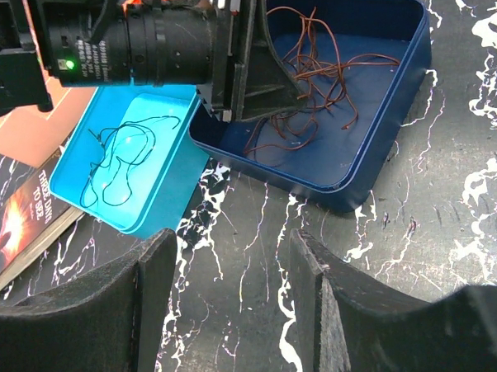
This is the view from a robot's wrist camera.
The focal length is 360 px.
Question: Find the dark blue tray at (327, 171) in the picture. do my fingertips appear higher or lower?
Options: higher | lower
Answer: lower

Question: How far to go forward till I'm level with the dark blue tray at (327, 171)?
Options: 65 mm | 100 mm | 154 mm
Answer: 154 mm

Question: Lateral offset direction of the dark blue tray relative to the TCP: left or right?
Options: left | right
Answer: right

